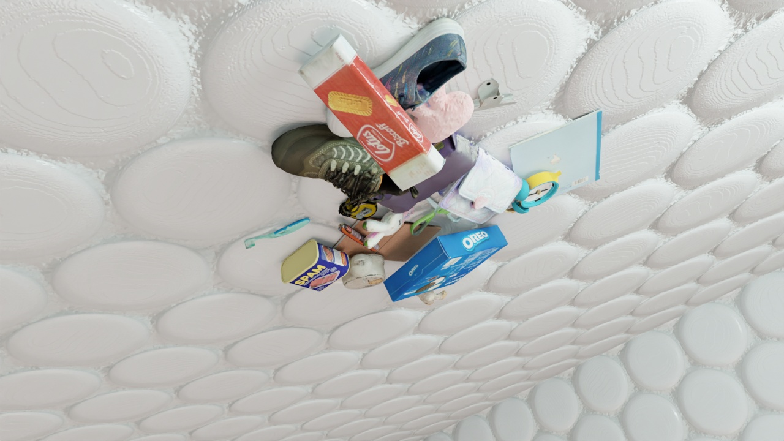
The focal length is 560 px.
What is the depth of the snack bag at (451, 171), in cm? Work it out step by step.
Edges: (387, 208), (471, 141)
Real size ~ 18.9 cm
Size in the image = sqrt((471 - 387)**2 + (208 - 141)**2) = 107 px
Depth = focal length * real size / size in the image = 560 * 18.9 / 107 = 98.9 cm
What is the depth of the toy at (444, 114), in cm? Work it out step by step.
Edges: (419, 129), (469, 95)
Real size ~ 9.3 cm
Size in the image = sqrt((469 - 419)**2 + (129 - 95)**2) = 60 px
Depth = focal length * real size / size in the image = 560 * 9.3 / 60 = 86.8 cm
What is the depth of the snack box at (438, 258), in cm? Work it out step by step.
Edges: (392, 301), (495, 225)
Real size ~ 28.8 cm
Size in the image = sqrt((495 - 392)**2 + (301 - 225)**2) = 128 px
Depth = focal length * real size / size in the image = 560 * 28.8 / 128 = 126.0 cm
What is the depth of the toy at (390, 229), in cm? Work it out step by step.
Edges: (362, 228), (412, 210)
Real size ~ 10.5 cm
Size in the image = sqrt((412 - 362)**2 + (228 - 210)**2) = 53 px
Depth = focal length * real size / size in the image = 560 * 10.5 / 53 = 110.9 cm
